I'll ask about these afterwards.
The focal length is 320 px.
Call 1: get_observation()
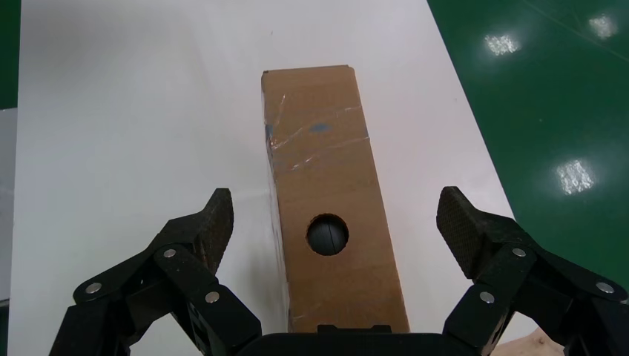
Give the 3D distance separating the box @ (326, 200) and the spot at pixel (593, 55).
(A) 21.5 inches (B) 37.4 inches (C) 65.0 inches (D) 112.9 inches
(A)
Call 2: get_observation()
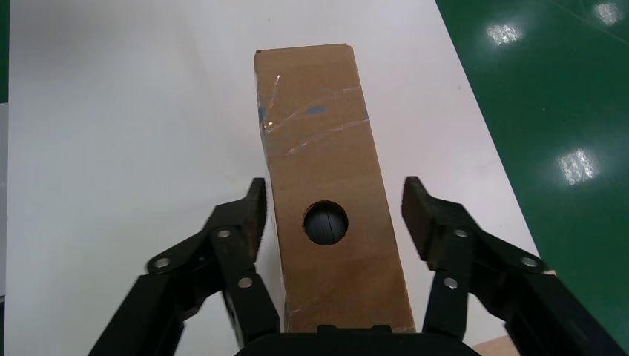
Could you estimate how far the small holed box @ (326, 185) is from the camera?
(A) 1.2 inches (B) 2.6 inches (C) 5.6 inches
(C)
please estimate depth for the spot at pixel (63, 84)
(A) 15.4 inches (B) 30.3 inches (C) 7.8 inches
(A)
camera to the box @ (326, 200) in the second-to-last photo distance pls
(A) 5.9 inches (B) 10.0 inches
(A)
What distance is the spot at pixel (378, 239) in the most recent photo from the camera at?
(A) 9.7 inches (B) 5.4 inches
(B)
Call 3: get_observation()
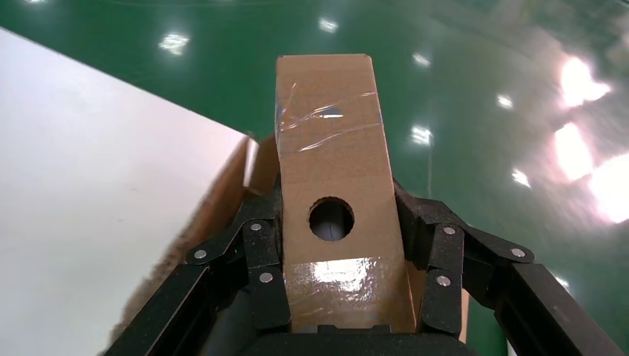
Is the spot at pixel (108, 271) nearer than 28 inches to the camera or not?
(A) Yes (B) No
(A)
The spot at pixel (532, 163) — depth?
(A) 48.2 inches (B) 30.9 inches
(B)
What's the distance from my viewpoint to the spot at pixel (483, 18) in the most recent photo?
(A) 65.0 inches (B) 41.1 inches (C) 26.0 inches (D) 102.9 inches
(B)
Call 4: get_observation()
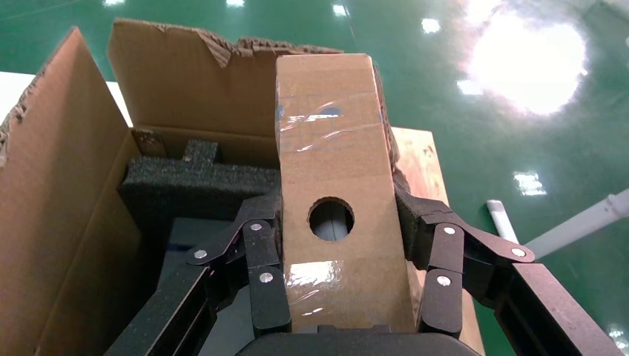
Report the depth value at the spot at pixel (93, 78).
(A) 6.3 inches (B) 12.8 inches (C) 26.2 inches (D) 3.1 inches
(B)
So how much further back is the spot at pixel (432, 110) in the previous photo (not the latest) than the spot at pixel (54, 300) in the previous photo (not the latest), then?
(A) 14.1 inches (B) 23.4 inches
(A)
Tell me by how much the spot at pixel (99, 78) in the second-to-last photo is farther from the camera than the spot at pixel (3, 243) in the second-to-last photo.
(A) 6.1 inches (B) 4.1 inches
(A)
